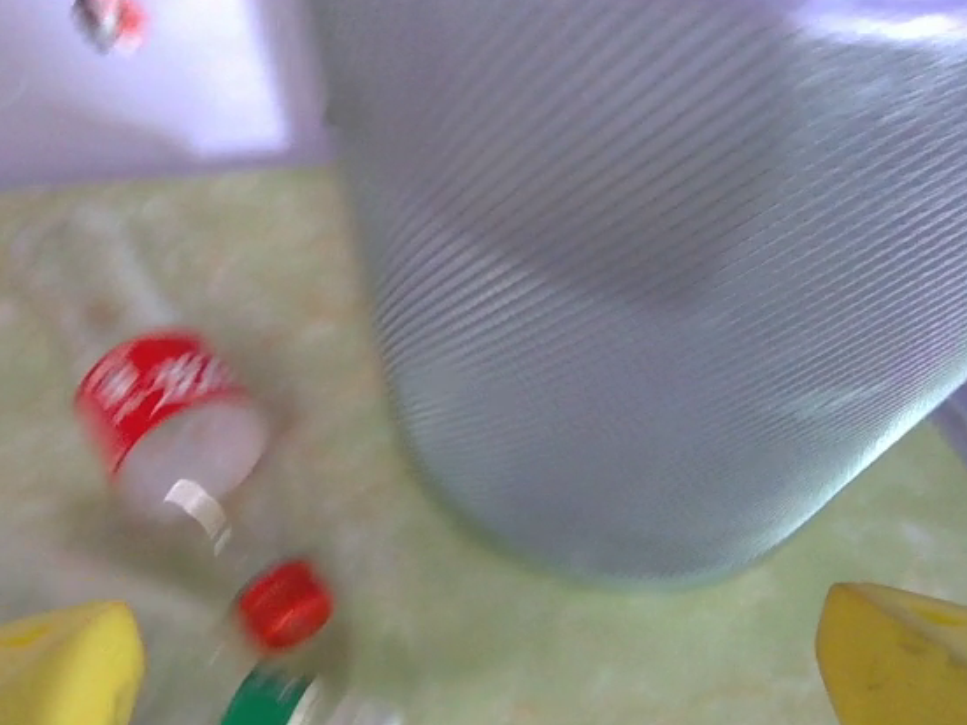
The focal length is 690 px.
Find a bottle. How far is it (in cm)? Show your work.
Location: (176, 430)
Edge pixels: (104, 460), (247, 395)
Size in pixels = √((247 − 104)² + (460 − 395)²) = 157 px
Real size ≈ 5.7 cm
Depth = focal length × real size / size in pixels = 690 × 5.7 / 157 = 25.1 cm
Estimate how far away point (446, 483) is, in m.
0.28
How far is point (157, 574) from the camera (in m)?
0.27
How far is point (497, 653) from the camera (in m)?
0.26
